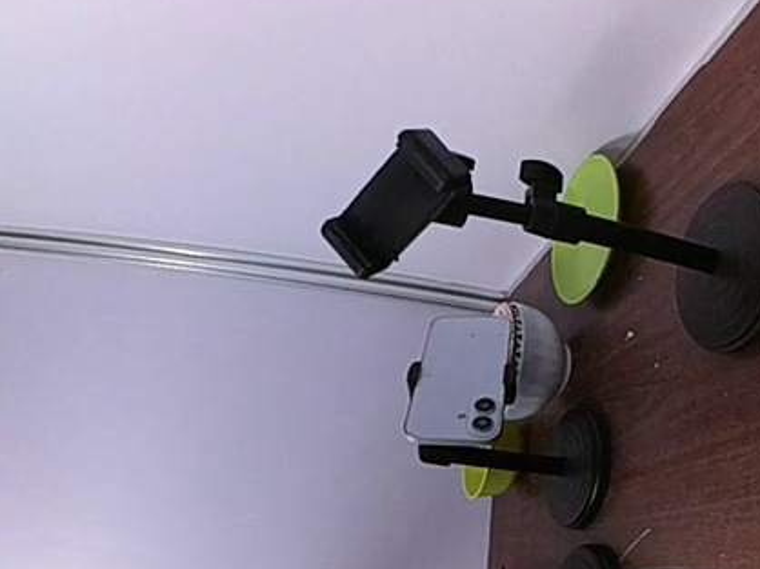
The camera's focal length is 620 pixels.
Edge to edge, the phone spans 7.6 cm.
